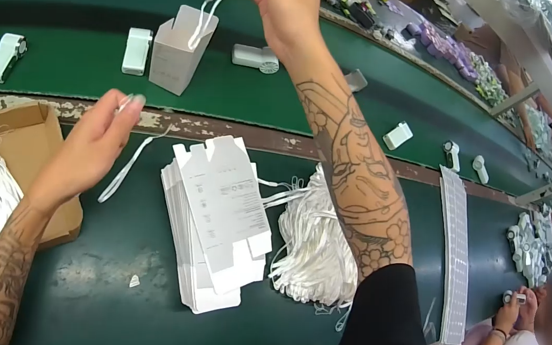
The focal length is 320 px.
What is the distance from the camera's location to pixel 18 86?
0.395 meters

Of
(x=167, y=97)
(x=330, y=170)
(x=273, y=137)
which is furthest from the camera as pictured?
(x=273, y=137)

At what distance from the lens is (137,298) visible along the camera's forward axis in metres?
0.379

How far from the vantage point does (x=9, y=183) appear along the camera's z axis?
1.076 ft

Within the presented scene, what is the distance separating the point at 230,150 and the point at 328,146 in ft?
0.465

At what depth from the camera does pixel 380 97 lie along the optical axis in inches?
31.48

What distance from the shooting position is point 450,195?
0.795 metres

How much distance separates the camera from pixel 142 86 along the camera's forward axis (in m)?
0.495

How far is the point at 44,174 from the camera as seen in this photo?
0.830ft

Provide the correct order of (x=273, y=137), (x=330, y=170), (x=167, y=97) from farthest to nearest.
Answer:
1. (x=273, y=137)
2. (x=167, y=97)
3. (x=330, y=170)

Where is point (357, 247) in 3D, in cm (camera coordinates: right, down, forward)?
(9.0, 7.8, 33.5)

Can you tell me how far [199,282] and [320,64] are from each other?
0.274 metres

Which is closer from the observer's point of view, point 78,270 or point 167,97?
point 78,270

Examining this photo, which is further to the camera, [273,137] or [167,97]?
[273,137]

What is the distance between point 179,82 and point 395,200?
37.7 centimetres

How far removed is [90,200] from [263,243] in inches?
9.69

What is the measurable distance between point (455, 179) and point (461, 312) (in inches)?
14.74

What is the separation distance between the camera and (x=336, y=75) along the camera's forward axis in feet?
1.030

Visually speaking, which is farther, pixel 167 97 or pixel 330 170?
pixel 167 97

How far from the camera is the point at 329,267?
48.4 centimetres

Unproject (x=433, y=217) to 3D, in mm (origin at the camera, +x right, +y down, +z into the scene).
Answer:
(405, 105, 740)

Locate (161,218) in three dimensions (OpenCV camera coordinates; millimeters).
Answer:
(-161, 65, 432)

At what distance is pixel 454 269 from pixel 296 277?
0.504 meters
